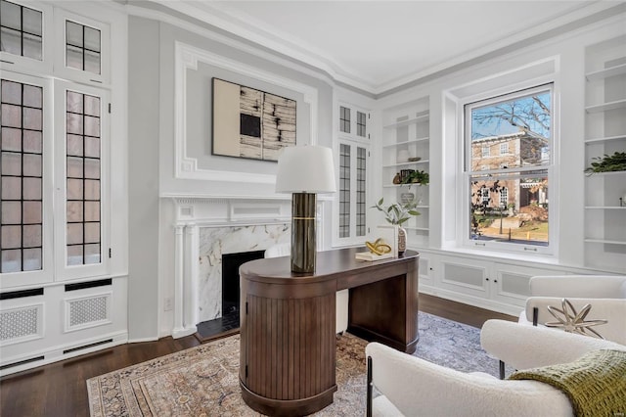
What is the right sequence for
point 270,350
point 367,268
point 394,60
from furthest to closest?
point 394,60 > point 367,268 > point 270,350

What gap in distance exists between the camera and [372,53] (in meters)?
3.97

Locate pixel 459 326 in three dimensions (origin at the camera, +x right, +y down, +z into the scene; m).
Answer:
(1.53, 1.23, 3.20)

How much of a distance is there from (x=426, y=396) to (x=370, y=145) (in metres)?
4.62

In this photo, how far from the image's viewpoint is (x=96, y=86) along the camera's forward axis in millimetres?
2662

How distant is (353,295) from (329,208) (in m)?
1.67

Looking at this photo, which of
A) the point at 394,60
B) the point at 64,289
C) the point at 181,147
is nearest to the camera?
the point at 64,289

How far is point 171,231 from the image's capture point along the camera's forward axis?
297 centimetres

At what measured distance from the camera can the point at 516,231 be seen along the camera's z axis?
394 cm

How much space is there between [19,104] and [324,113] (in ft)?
10.5

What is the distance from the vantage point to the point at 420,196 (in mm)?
4762

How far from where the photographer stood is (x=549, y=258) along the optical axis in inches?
139

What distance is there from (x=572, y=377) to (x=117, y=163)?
321 cm

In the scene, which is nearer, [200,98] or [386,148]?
[200,98]

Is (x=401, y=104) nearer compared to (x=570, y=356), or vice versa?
(x=570, y=356)

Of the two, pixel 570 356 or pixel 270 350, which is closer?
pixel 570 356

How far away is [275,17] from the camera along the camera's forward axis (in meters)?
3.20

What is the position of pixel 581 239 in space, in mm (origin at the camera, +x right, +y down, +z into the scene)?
(2734, 314, 3115)

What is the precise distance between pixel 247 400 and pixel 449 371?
1.42 metres

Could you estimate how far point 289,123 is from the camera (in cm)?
390

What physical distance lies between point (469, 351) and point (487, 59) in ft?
11.1

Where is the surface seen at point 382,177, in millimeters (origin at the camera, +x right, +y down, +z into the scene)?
(1205, -531, 5273)

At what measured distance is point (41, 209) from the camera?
2.46 metres
